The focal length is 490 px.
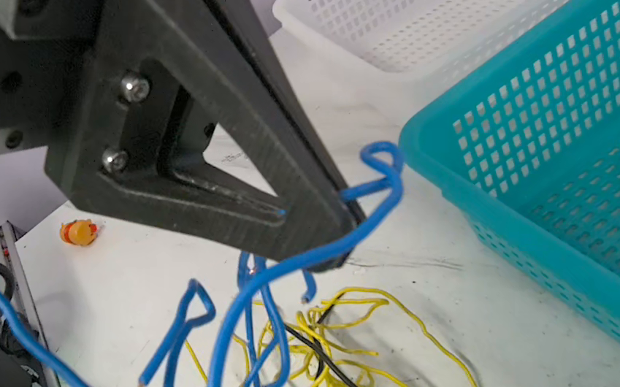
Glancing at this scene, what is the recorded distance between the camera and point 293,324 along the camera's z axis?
412 millimetres

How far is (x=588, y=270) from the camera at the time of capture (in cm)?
26.9

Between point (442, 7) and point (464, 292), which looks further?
point (442, 7)

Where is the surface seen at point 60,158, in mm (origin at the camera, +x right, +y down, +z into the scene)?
(-72, -10, 131)

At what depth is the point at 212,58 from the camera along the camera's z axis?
0.11 metres

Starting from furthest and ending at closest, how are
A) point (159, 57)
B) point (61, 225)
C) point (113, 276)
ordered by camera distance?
1. point (61, 225)
2. point (113, 276)
3. point (159, 57)

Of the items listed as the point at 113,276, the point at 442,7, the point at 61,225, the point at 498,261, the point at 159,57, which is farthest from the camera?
the point at 442,7

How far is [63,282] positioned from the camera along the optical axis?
1.730 ft

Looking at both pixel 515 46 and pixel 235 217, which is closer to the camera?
pixel 235 217

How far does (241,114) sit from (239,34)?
0.091 feet

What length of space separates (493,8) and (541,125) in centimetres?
24.0

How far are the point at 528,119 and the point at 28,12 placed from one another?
0.38 meters

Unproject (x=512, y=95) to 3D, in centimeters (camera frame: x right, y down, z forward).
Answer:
(14.1, -6.8, 39.7)

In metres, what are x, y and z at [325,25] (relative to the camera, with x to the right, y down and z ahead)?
(0.013, -0.193, 0.613)

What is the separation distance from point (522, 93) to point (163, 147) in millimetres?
329

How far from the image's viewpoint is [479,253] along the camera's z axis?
0.41 m

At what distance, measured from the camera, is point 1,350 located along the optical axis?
1.331ft

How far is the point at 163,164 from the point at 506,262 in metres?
0.32

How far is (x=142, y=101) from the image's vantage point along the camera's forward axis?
0.401 feet

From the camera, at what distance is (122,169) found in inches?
5.12

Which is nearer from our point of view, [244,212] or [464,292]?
[244,212]

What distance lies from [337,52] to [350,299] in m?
0.21

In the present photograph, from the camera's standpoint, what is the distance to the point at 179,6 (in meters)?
0.11
